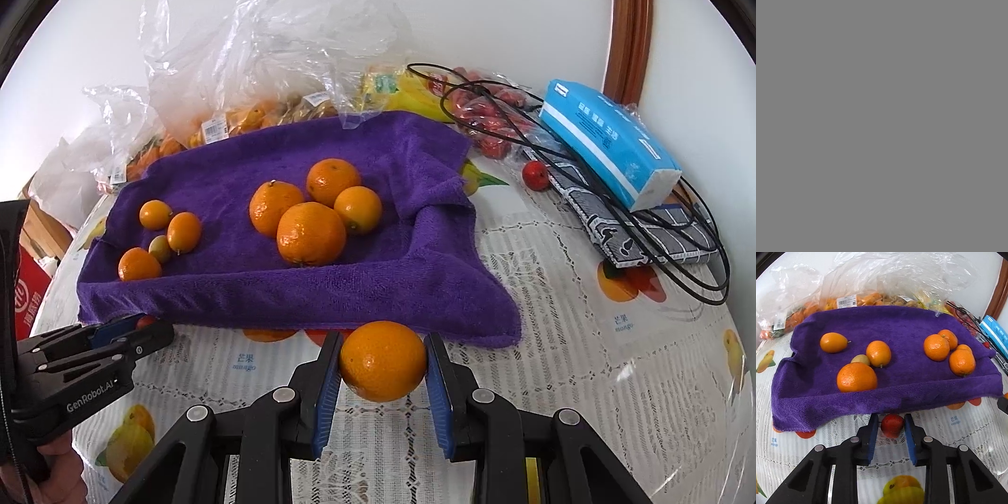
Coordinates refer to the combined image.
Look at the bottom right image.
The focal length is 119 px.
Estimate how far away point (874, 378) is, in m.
0.117
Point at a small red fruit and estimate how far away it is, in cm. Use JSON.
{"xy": [892, 425], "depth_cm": 10.7}
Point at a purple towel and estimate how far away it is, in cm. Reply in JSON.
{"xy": [902, 329], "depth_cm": 22.1}
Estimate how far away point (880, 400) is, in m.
0.107
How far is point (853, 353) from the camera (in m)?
0.169
